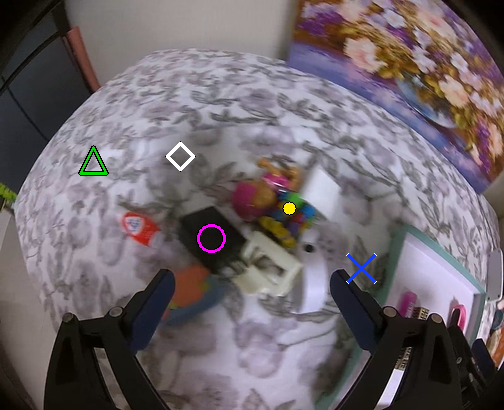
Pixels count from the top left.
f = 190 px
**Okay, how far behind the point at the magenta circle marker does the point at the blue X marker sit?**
1.0 inches.

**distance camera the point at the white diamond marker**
9.0 inches.

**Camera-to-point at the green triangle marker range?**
9.3 inches.

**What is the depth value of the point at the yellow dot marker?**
6.5 inches.

